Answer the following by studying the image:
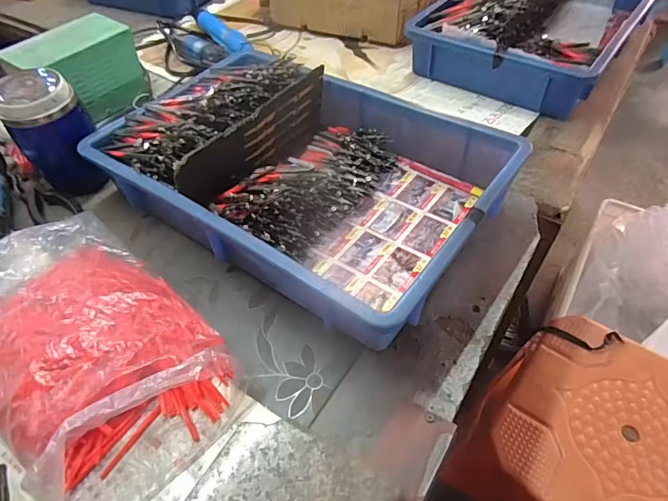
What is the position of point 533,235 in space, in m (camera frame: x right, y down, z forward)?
(0.222, -0.015, 0.483)

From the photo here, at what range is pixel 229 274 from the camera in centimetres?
47.5

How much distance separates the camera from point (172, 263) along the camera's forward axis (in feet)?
1.601

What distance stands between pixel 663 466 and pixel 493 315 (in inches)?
12.02

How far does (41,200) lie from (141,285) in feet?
0.810

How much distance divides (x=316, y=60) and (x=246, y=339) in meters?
0.575

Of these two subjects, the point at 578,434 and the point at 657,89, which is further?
the point at 657,89

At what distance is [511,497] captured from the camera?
0.512 metres

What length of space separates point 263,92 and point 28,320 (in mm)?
356

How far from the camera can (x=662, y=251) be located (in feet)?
3.152

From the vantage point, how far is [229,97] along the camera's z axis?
528 millimetres

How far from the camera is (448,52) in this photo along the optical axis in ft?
2.193

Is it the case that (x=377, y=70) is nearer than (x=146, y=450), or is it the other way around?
(x=146, y=450)

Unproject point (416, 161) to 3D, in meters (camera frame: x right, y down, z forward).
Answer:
(0.108, -0.114, 0.573)

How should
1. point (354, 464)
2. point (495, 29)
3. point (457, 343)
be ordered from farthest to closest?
point (495, 29), point (457, 343), point (354, 464)

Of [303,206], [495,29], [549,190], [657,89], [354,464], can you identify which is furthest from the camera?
[657,89]

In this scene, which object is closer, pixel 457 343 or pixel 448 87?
pixel 457 343

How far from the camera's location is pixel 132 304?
40.0 cm

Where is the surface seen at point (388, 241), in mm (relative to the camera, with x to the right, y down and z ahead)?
(61, -9, 483)

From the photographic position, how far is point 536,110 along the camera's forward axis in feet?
2.112

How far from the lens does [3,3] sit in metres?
1.052

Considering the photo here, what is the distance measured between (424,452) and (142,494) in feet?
0.732

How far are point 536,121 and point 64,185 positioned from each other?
647mm
